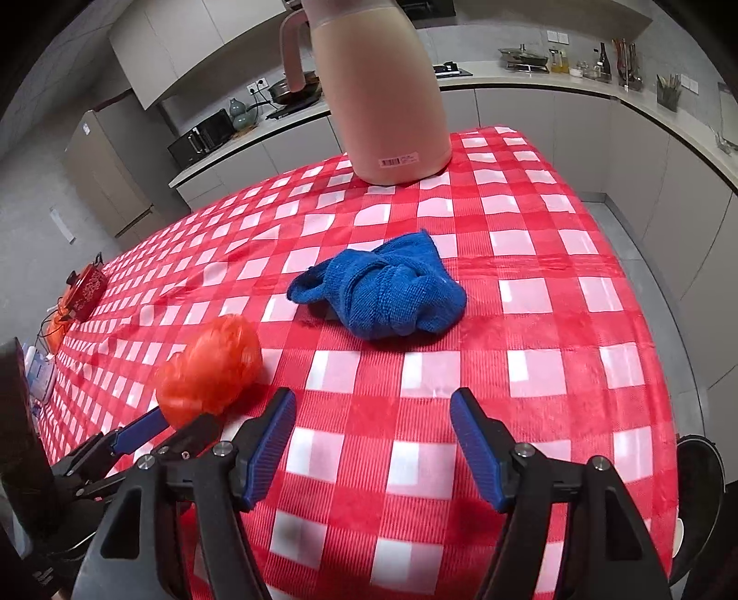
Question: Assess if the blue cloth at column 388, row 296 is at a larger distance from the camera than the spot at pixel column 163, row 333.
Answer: no

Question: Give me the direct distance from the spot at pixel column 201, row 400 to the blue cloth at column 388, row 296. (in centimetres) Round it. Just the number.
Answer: 14

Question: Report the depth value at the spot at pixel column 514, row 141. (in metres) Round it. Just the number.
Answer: 0.30

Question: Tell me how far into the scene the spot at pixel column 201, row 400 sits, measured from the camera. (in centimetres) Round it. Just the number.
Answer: 15

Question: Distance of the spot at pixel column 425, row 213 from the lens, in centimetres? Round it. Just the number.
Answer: 25

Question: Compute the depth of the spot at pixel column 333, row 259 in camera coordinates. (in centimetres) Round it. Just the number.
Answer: 18

